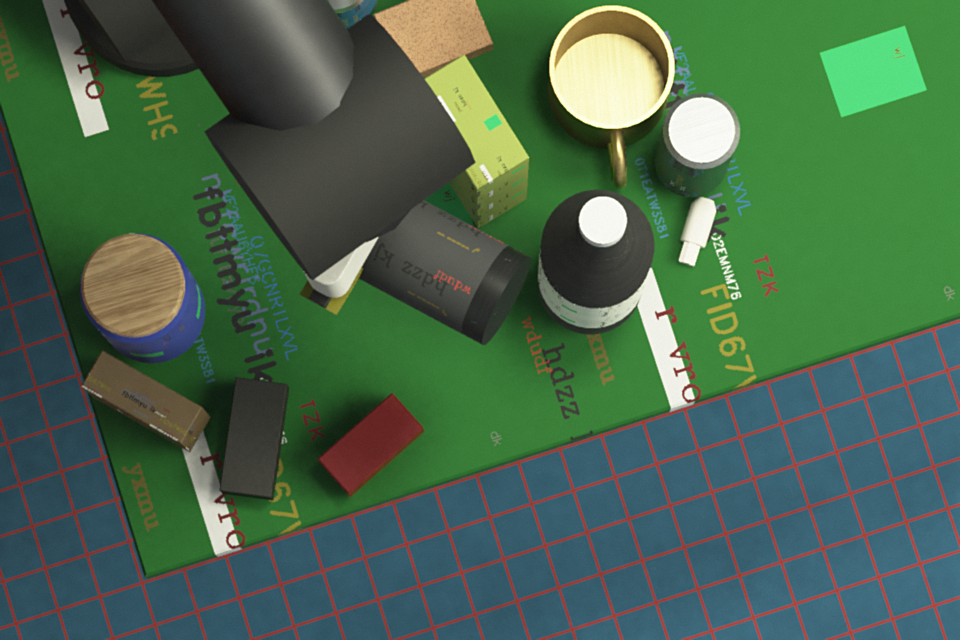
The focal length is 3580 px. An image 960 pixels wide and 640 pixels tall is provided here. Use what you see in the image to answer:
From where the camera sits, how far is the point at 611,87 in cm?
259.4

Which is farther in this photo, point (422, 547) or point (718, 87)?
point (422, 547)

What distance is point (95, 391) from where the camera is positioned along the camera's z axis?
249.6 centimetres

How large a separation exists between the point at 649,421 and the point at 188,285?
922 millimetres

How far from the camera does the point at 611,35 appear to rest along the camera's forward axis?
259.8cm

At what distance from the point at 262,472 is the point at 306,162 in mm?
579

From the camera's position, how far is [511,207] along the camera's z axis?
2583 mm

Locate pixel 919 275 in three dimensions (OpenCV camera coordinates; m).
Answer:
(0.317, -0.032, 2.580)

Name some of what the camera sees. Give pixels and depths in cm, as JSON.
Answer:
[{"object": "box", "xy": [146, 401], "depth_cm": 249.5}, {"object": "mug", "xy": [610, 81], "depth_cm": 259.4}]

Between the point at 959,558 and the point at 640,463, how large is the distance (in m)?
0.30

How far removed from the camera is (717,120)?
245.9 cm

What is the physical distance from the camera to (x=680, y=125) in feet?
8.06

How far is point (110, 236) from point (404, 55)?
634 millimetres

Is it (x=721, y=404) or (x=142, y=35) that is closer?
(x=142, y=35)

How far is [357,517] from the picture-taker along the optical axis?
3.28 metres

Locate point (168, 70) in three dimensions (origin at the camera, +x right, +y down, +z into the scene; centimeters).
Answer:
(-22.4, -17.9, 257.3)

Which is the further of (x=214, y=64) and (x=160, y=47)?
(x=160, y=47)

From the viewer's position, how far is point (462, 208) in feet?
8.49
